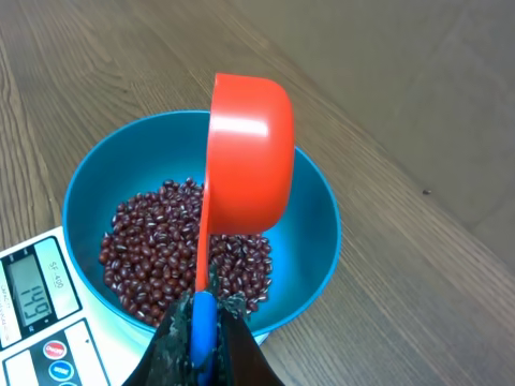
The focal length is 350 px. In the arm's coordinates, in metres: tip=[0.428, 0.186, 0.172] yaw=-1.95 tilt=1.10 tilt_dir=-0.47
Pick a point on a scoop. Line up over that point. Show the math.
Scoop: at (251, 140)
Spot straight below the gripper: below the picture
Gap right in the picture ≈ 0.007 m
Gap up in the picture ≈ 0.048 m
Picture right, in the arm's axes = (cos(yaw), sin(yaw)) = (cos(-1.95), sin(-1.95)) = (-0.370, -0.929)
Picture up, in the arm's axes = (-sin(yaw), cos(yaw)) = (0.929, -0.370)
Move = gap right × picture right + gap up × picture up = 0.007 × (-0.370, -0.929) + 0.048 × (0.929, -0.370) = (0.042, -0.024) m
Target = tip + move = (0.428, 0.186) + (0.042, -0.024) = (0.470, 0.162) m
Length of the move = √(0.042² + (-0.024)²) = 0.048 m
Lined up before moving (within 0.02 m)? 0.048 ≥ 0.02, so no
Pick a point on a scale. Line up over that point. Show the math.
Scale: at (60, 341)
Spot straight below the gripper: below the picture
Gap right in the picture ≈ -0.078 m
Gap up in the picture ≈ 0.033 m
Picture right, in the arm's axes = (cos(yaw), sin(yaw)) = (cos(-1.95), sin(-1.95)) = (-0.370, -0.929)
Picture up, in the arm's axes = (-sin(yaw), cos(yaw)) = (0.929, -0.370)
Move = gap right × picture right + gap up × picture up = -0.078 × (-0.370, -0.929) + 0.033 × (0.929, -0.370) = (0.060, 0.060) m
Target = tip + move = (0.428, 0.186) + (0.060, 0.060) = (0.488, 0.246) m
Length of the move = √(0.060² + 0.060²) = 0.085 m
Lined up before moving (within 0.02 m)? 0.085 ≥ 0.02, so no
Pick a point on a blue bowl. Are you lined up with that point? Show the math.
Blue bowl: at (150, 153)
Spot straight below the gripper: below the picture
Gap right in the picture ≈ -0.034 m
Gap up in the picture ≈ 0.160 m
Picture right, in the arm's axes = (cos(yaw), sin(yaw)) = (cos(-1.95), sin(-1.95)) = (-0.370, -0.929)
Picture up, in the arm's axes = (-sin(yaw), cos(yaw)) = (0.929, -0.370)
Move = gap right × picture right + gap up × picture up = -0.034 × (-0.370, -0.929) + 0.160 × (0.929, -0.370) = (0.161, -0.028) m
Target = tip + move = (0.428, 0.186) + (0.161, -0.028) = (0.589, 0.158) m
Length of the move = √(0.161² + (-0.028)²) = 0.163 m
Lined up (within 0.02 m)? 0.163 ≥ 0.02, so no
